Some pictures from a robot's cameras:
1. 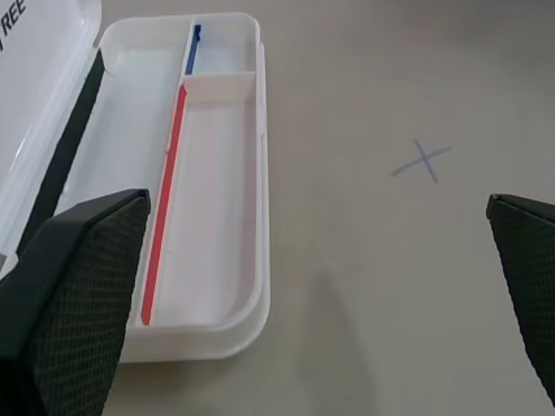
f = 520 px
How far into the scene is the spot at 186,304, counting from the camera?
18.0 cm
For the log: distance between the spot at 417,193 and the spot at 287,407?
9.5 cm
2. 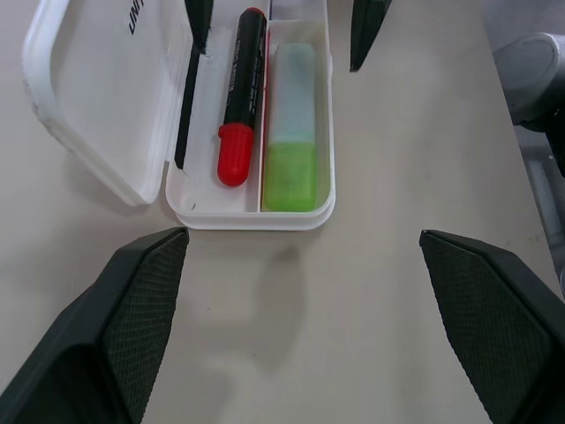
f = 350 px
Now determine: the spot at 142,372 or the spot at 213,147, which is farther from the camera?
the spot at 213,147
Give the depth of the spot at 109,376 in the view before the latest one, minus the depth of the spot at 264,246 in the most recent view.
-10.2 cm
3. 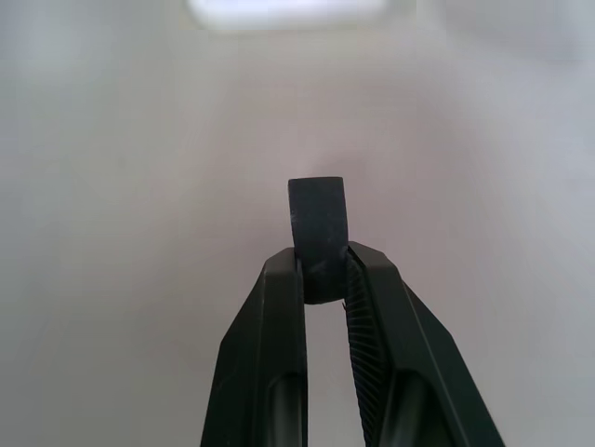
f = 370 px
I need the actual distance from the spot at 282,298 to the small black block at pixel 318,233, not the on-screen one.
2.4 cm
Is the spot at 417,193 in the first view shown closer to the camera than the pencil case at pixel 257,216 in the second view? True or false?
false
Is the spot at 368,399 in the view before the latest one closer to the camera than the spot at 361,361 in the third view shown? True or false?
false
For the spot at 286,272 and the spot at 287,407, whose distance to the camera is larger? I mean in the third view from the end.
the spot at 286,272
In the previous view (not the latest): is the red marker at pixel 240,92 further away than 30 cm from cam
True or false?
false
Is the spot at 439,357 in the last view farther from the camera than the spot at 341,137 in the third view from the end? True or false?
false
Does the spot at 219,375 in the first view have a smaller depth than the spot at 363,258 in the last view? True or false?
false
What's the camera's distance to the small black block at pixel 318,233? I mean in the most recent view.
9.0 cm
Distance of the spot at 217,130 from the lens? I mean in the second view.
20.3 cm
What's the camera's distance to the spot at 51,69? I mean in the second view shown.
10.3 cm
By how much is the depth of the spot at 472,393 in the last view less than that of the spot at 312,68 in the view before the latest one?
15.4 cm
